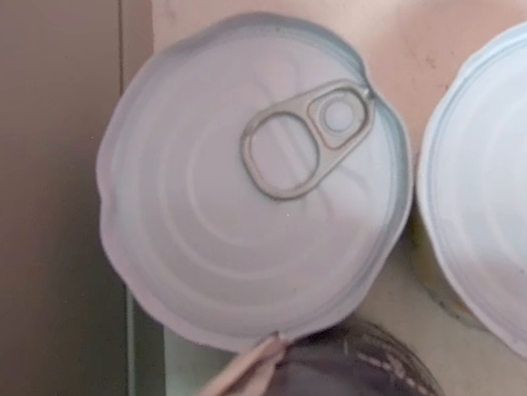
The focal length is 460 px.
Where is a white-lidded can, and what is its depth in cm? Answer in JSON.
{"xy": [254, 152], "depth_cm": 10.9}
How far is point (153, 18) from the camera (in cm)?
18.8
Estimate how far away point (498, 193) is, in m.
0.102
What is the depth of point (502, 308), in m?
0.098
